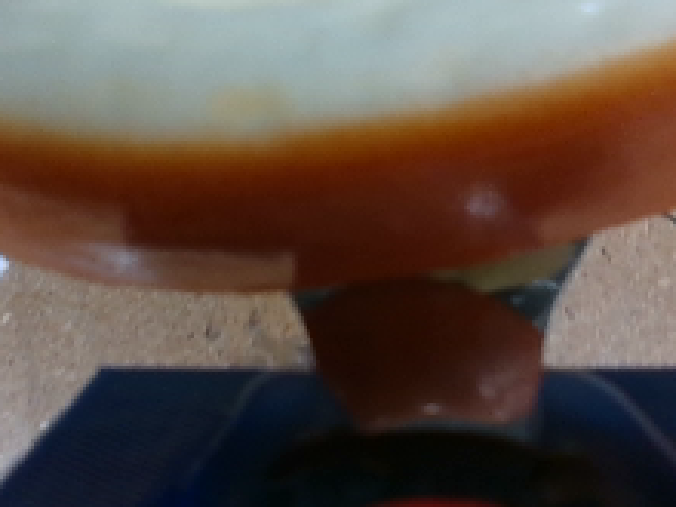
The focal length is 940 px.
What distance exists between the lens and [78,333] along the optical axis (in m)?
0.28

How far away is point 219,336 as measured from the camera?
27.8 cm

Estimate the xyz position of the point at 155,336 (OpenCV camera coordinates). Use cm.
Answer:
(-5.4, 2.5, 27.8)

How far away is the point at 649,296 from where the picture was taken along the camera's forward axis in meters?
0.28

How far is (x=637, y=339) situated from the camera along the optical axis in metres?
0.28

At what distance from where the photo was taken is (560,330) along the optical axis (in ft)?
0.91

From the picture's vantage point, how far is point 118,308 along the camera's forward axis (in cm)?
28.0

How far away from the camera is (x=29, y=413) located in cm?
27.4

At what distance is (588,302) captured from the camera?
0.28 metres

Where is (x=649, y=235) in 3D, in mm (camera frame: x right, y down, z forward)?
(94, -6, 284)

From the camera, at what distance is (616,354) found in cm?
27.6
